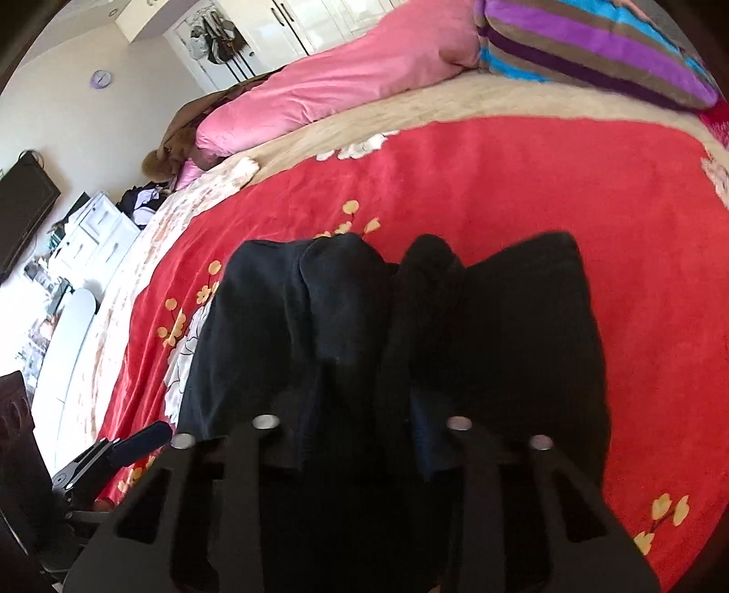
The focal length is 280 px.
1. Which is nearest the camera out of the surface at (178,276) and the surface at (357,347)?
the surface at (357,347)
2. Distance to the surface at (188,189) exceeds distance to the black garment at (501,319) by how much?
64.5 centimeters
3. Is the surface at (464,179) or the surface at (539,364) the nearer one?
the surface at (539,364)
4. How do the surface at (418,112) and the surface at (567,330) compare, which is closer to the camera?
the surface at (567,330)
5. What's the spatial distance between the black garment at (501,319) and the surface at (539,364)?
2.8 centimeters
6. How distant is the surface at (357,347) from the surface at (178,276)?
32.3 centimeters
